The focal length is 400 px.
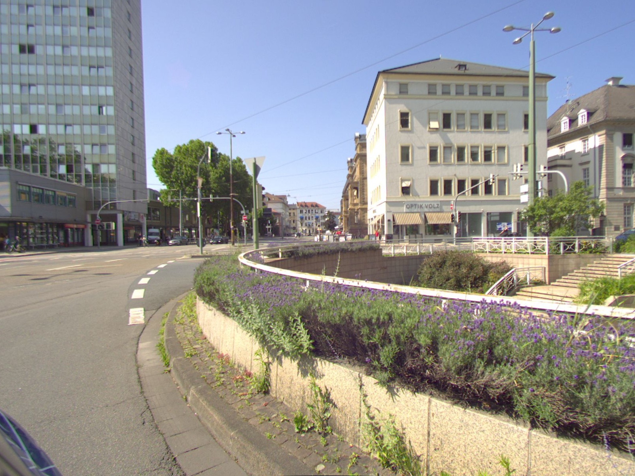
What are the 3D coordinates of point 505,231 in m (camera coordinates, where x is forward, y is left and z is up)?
(39.67, -19.14, 0.62)

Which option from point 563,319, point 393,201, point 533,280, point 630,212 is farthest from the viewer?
point 630,212

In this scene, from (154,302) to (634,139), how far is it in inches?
2249

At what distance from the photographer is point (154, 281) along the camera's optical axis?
1326cm

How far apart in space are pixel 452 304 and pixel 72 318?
17187 millimetres

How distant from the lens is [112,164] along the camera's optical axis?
58231 mm

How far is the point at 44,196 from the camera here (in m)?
48.4

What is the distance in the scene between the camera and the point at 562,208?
66.7 feet

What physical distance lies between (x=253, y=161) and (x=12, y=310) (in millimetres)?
7706

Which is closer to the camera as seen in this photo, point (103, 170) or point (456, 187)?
point (456, 187)

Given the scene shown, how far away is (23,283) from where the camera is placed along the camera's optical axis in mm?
13058

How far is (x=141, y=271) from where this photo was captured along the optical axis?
16.6 meters

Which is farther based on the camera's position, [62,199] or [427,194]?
[62,199]

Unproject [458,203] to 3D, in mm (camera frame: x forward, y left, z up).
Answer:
(44308, -16044, 3779)

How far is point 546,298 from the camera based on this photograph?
57.8 ft

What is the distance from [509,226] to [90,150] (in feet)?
190

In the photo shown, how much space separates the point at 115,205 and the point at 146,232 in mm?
12381

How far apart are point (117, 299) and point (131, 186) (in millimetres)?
60262

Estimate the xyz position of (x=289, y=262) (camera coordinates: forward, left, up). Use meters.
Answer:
(14.70, 1.04, -0.88)

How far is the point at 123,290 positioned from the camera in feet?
36.4

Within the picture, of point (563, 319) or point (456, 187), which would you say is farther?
point (456, 187)

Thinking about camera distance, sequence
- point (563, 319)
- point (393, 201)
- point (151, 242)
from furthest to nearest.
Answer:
point (151, 242)
point (393, 201)
point (563, 319)

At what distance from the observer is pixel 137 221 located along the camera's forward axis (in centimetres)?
6626
